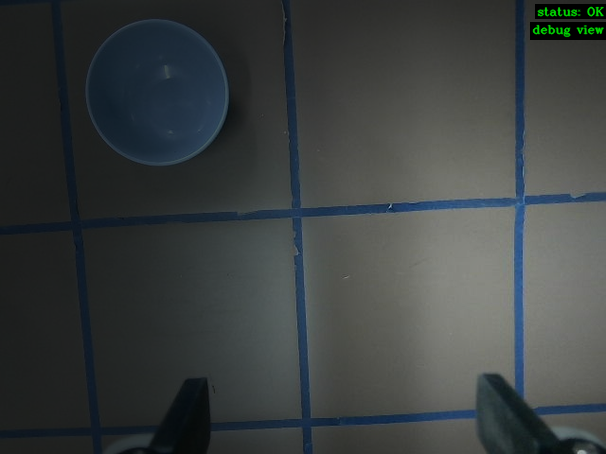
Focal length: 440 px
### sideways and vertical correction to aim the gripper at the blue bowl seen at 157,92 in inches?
Left 6.6 inches and up 6.5 inches.

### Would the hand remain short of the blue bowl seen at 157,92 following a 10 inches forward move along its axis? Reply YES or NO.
YES.

